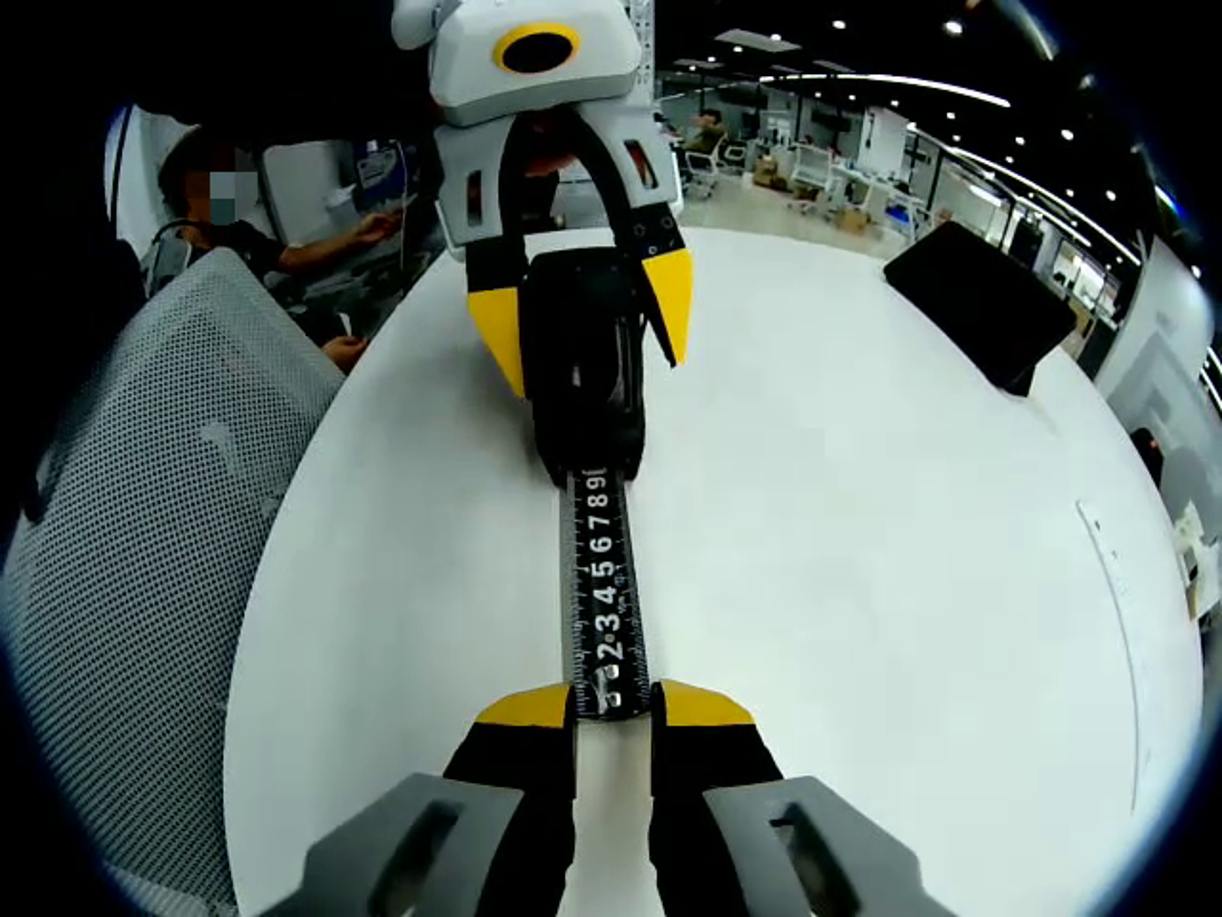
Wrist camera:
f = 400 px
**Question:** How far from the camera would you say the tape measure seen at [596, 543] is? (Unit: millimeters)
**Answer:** About 147 millimeters.

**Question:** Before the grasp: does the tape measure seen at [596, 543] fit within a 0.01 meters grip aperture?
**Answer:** no

